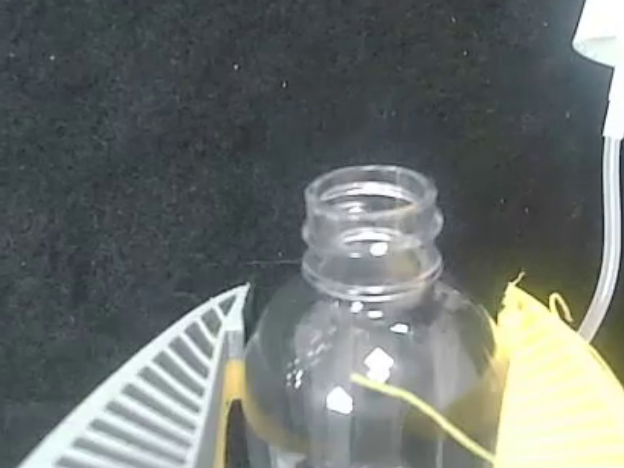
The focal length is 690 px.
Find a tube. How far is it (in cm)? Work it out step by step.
Location: (598, 308)
Edge pixels: (594, 335), (620, 140)
Size in pixels = √((620 − 594)² + (335 − 140)²) = 197 px
Actual size ≈ 4.4 cm
Depth = focal length × actual size ÷ size in pixels = 690 × 4.4 ÷ 197 = 15.4 cm
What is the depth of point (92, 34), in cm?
15.9
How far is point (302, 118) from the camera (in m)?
0.16
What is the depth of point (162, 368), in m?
0.10
